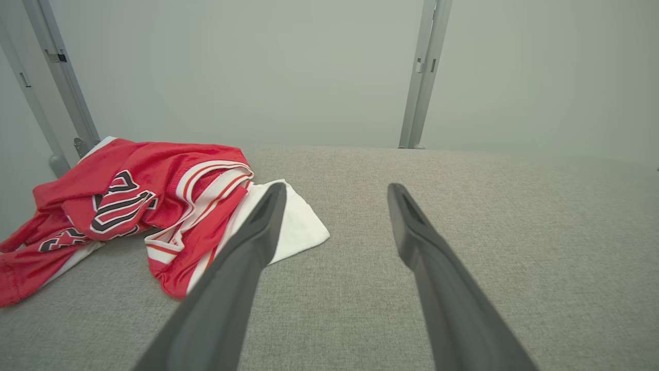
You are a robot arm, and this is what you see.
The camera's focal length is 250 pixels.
Please compare the spot at pixel (579, 217) and the garment @ (154, 206) and say which is nearer to the camera. Tell me briefly.
The garment @ (154, 206), by the look of it.
Please compare the tabletop @ (514, 231) and the spot at pixel (387, 169) and say which is nearer to the camera. Tell me briefly.
The tabletop @ (514, 231), by the look of it.
Please compare the spot at pixel (99, 294) and the spot at pixel (490, 111) and say which is nearer to the camera. Tell me briefly.
The spot at pixel (99, 294), by the look of it.
Please compare the spot at pixel (200, 97) and the spot at pixel (322, 309) and say which is nearer to the camera. Tell me briefly.
The spot at pixel (322, 309), by the look of it.
What's the camera's distance to the spot at pixel (291, 205)? Tell me briefly.
Somewhere near 27.4cm.
how far away is the garment @ (154, 206) from the tabletop @ (514, 231)
Tell me briefly.
Somewhere around 37.5cm.
Give the 3D distance separating the spot at pixel (291, 205) and the spot at pixel (579, 217). Tell me briefly.
36.0cm
